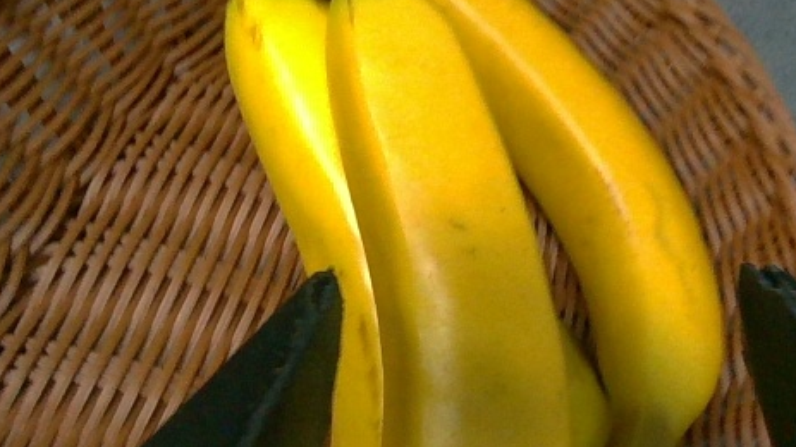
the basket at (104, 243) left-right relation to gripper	Left.
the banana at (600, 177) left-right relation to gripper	Right.
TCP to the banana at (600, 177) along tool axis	0.098 m.
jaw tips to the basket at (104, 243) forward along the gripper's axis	0.074 m.
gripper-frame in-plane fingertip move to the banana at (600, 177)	0.034 m right, then 0.045 m down.
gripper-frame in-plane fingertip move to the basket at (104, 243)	0.109 m left, then 0.052 m down.
